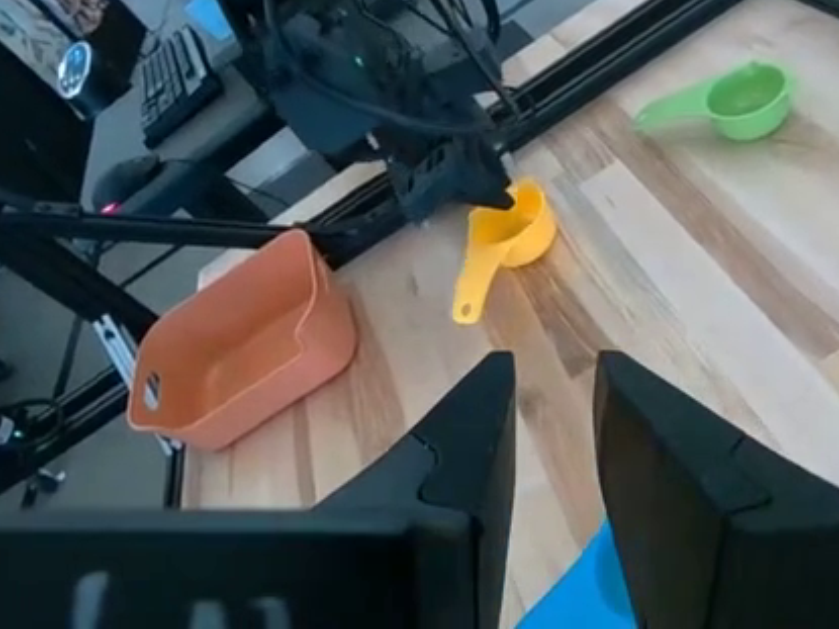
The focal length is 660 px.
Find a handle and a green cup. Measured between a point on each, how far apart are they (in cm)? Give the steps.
Handle: pixel (482, 261), depth: about 54.8 cm
Green cup: pixel (738, 100), depth: about 54.3 cm
Difference across the image: about 25.2 cm
Depth difference = 54.8 - 54.3 = 0.5 cm
Distance = sqrt(difference across the image^2 + depth difference^2) = sqrt(25.2^2 + 0.5^2) = 25.2 cm
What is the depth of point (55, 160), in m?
3.73
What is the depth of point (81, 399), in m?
0.76
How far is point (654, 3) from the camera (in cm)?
71.2
